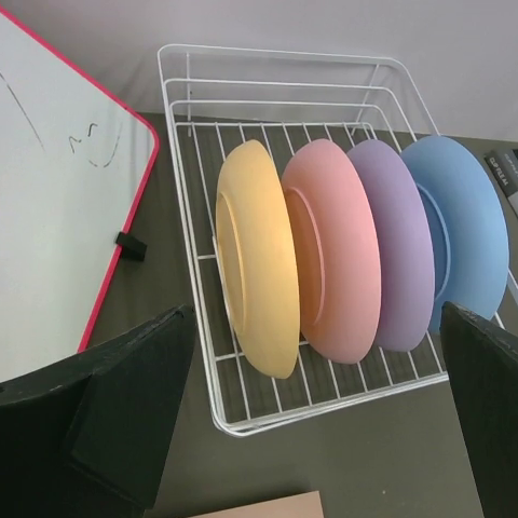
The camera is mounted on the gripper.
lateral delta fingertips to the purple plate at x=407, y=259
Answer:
The left-right offset of the purple plate with respect to the end effector is 6.7 cm to the right.
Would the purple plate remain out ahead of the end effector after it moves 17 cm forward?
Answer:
Nope.
